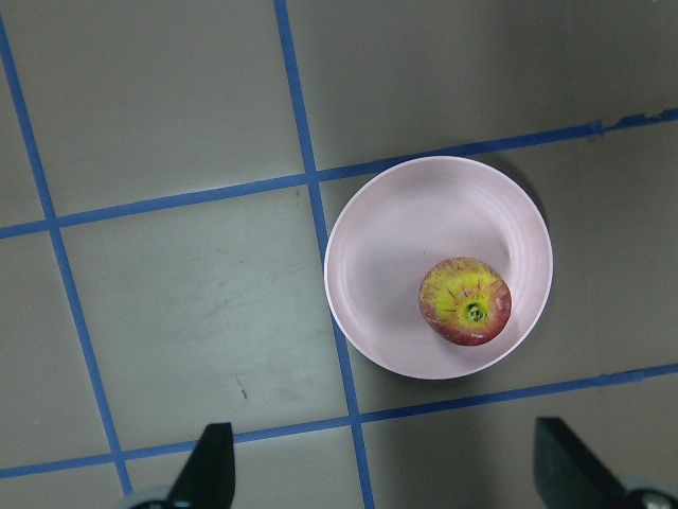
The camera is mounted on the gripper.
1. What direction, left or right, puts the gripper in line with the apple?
Right
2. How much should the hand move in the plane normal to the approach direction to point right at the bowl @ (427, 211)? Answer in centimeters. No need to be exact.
6 centimetres to the right and 7 centimetres up
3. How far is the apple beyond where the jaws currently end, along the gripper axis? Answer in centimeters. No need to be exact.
22 centimetres
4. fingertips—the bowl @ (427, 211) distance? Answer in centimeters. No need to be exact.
30 centimetres
